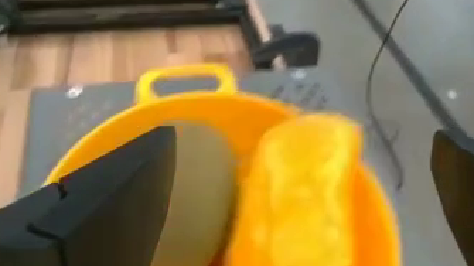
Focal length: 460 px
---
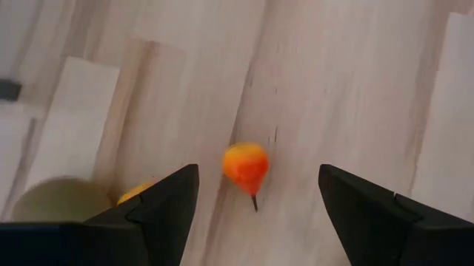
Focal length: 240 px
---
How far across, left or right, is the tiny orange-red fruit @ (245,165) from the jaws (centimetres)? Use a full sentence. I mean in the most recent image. Relative to the jaws, the side-to-side position of the tiny orange-red fruit @ (245,165) is 0.6 centimeters to the left.
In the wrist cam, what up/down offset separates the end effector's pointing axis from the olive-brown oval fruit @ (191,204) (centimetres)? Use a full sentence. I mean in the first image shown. According to the wrist camera, the olive-brown oval fruit @ (191,204) sits relative to the claw's center line at 7.5 centimeters down.
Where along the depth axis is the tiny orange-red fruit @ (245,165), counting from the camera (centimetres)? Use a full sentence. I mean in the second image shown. The distance between the lens and the tiny orange-red fruit @ (245,165) is 14.6 centimeters.
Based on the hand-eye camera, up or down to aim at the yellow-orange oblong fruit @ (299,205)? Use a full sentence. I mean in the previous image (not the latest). To point right at the yellow-orange oblong fruit @ (299,205), the image-frame shift for the gripper is down.
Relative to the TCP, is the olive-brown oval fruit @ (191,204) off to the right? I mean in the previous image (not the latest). No
